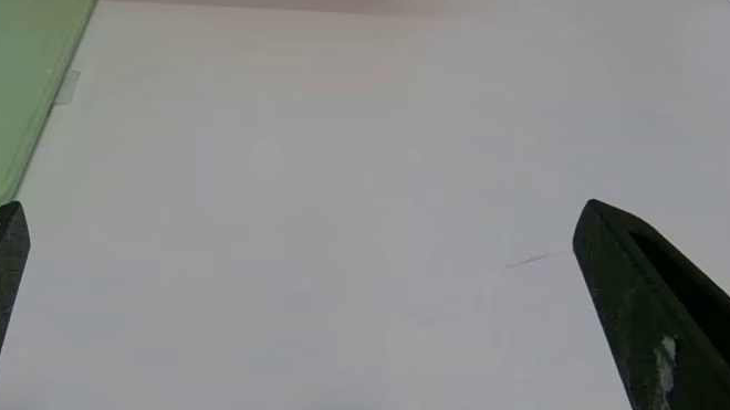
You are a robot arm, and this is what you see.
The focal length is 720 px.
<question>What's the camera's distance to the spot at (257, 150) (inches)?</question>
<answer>12.5 inches.</answer>
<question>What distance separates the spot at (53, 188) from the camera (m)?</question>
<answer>0.275 meters.</answer>
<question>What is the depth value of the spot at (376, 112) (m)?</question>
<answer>0.355 meters.</answer>
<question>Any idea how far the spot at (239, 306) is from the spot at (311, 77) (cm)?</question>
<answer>16.2 centimeters.</answer>
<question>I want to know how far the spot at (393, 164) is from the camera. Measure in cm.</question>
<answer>32.3 centimeters.</answer>
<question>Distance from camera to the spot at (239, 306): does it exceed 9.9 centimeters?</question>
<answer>Yep.</answer>
